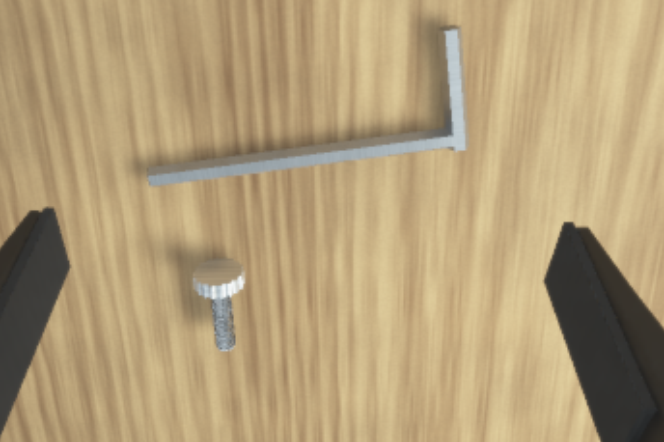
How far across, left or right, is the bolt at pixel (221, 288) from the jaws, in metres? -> left by 0.023
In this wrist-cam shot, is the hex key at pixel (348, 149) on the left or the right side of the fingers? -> right
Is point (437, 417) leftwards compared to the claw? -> No
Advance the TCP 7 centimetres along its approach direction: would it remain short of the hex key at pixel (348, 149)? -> No
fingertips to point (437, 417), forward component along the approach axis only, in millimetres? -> 27
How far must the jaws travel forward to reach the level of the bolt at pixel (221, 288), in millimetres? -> 28
